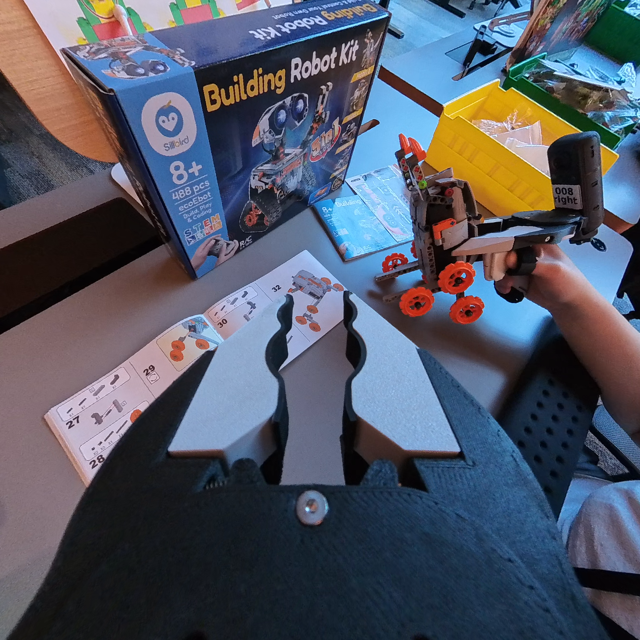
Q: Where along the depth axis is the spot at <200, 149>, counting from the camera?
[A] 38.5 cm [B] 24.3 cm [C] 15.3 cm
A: [B] 24.3 cm
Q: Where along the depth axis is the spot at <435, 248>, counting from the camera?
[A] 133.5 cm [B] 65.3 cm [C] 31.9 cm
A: [C] 31.9 cm
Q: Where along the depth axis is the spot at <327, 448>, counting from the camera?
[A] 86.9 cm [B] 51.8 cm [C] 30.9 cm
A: [C] 30.9 cm
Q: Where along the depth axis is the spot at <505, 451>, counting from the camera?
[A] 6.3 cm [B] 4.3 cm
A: [A] 6.3 cm
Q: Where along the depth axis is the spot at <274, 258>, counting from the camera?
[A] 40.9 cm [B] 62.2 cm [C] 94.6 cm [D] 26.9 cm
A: [A] 40.9 cm
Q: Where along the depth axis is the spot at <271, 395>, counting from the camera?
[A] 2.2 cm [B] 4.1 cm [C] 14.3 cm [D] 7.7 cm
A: [D] 7.7 cm
